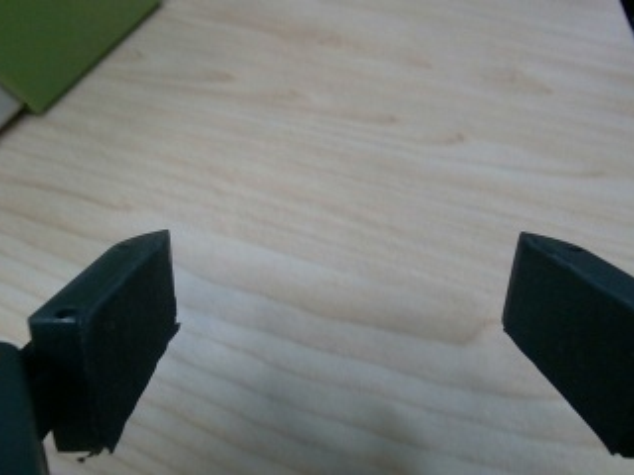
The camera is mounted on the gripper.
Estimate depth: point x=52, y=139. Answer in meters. The depth is 0.173 meters.
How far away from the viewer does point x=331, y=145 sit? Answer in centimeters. Close to 19.2 centimeters.
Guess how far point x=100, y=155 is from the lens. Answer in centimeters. Depth: 17.1 centimeters.
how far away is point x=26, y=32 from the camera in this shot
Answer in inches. 6.3 inches.
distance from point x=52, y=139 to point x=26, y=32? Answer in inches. 1.6 inches or so.
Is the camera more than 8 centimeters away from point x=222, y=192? Yes.
